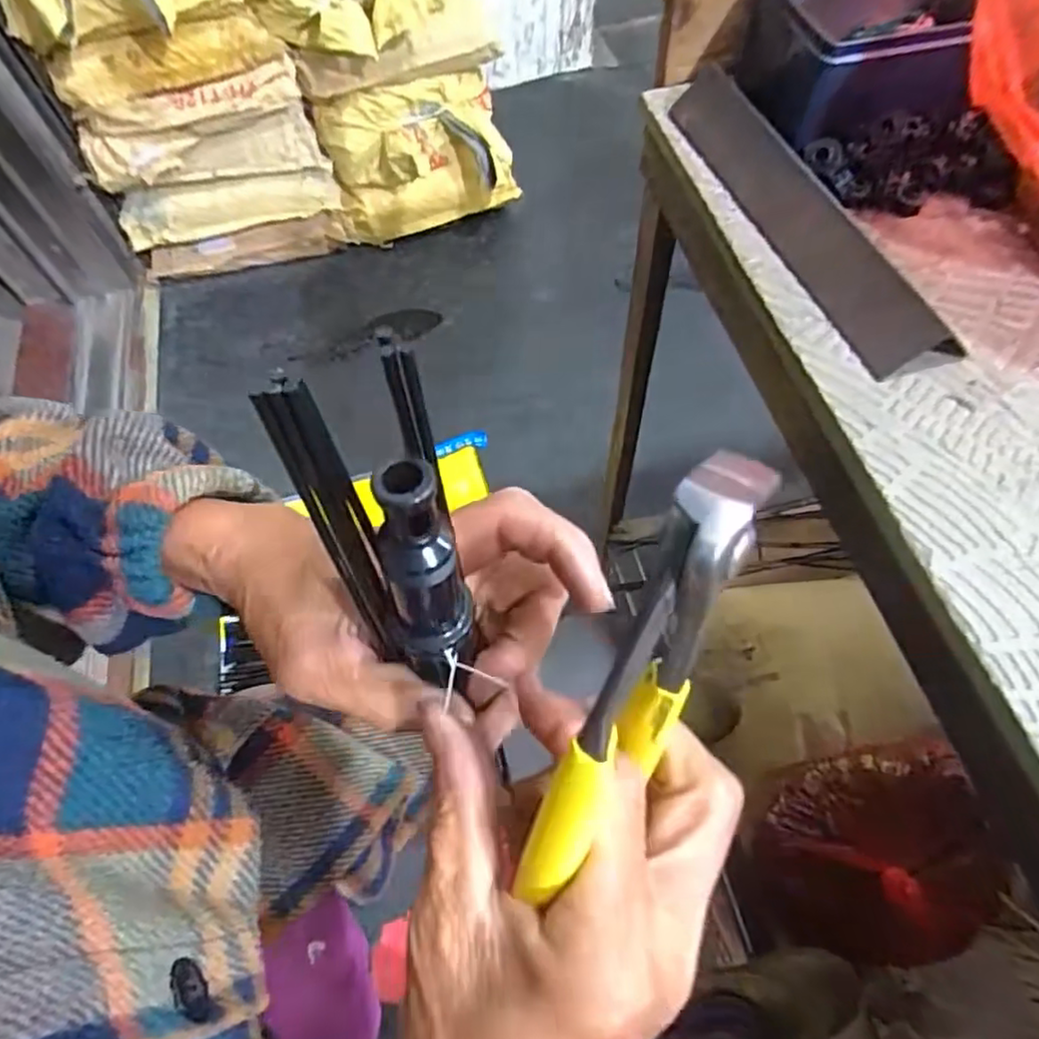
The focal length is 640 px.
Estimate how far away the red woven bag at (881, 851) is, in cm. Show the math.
Edge pixels: (753, 864), (1010, 865)
Actual size ≈ 30.7 cm
Apparent size = √((1010 − 753)² + (865 − 864)²) = 257 px
Distance from the camera = focal length × actual size / apparent size = 640 × 30.7 / 257 = 76.5 cm
